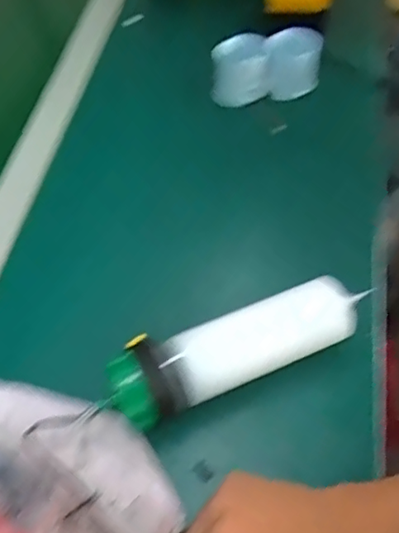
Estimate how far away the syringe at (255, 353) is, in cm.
44.2
